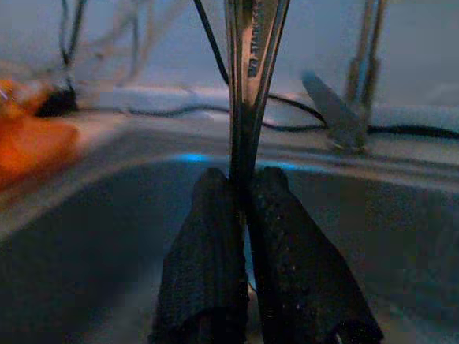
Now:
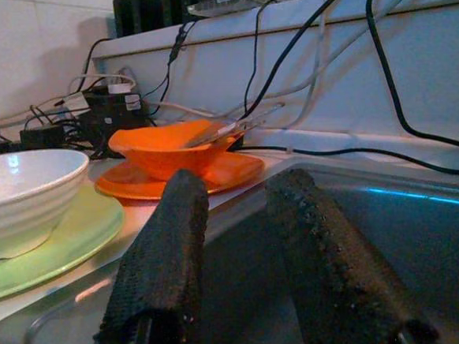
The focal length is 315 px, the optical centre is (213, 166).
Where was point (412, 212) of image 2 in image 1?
hidden
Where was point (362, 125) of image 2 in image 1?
[200, 78]
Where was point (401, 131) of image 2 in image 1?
hidden
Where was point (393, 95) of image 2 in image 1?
[215, 45]
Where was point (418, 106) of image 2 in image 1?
hidden
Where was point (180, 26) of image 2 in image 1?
out of view
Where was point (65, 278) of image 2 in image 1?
out of view
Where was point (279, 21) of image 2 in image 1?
out of view
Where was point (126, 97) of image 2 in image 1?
out of view
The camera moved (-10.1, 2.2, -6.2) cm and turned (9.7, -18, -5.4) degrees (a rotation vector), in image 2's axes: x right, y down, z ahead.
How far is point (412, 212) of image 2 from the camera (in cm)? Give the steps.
Match in image 1: hidden, so can't triangulate
Depth ≈ 35.1 cm
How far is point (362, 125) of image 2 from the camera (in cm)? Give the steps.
Match in image 1: (200, 78)
Lens distortion: small
Corrected for the turn = (200, 78) rotated by (-9.7, 18, 5.4) degrees = (306, 135)
Disparity in x = 306 − 362 = -56 px
Pixels from centre = 306 − 213 = 93 px
Depth = (focal length × move right − pixels from centre × move ahead) / disparity = (315 × (-10.1) − 93 × (-6.2)) / (-56) = (-3181.5 − (-576.6)) / (-56) = -2604.9 / (-56) = 46.5 cm
